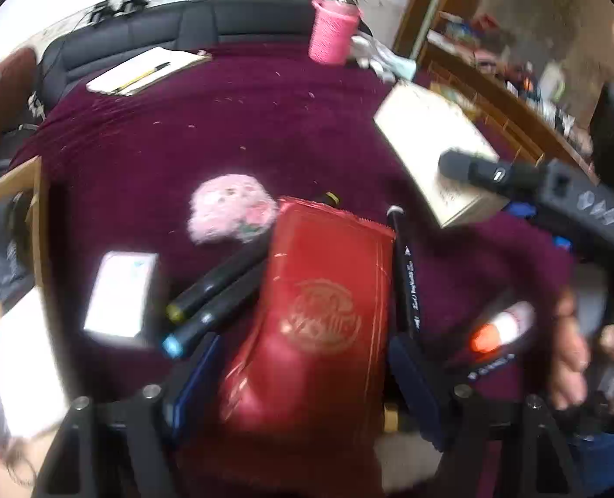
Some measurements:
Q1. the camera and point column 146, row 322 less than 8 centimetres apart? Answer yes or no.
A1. no

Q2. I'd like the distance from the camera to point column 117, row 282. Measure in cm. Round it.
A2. 11

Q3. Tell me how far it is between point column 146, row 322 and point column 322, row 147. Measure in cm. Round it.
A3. 23

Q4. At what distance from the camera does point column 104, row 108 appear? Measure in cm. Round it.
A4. 27

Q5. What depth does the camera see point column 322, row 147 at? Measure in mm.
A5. 268

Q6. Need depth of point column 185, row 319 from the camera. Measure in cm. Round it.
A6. 14

